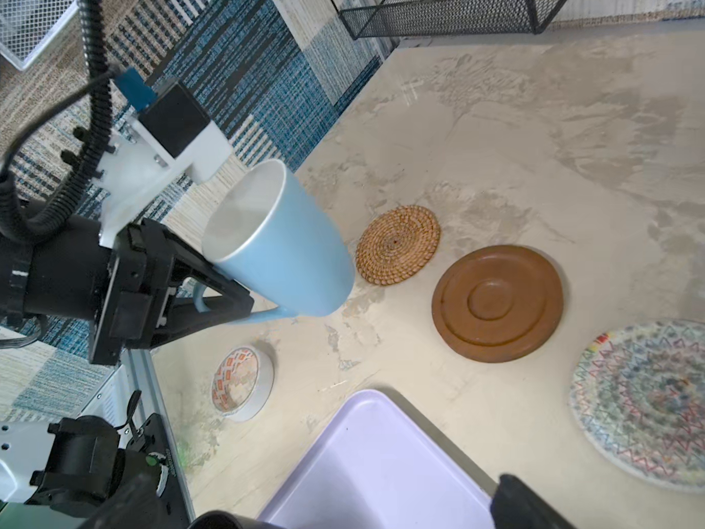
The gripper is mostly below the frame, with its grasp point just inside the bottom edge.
lateral delta fingertips to the brown wooden coaster at [497, 305]
(Unit: cm) Return JSON. Count right as positive.
Answer:
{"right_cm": 15.6}
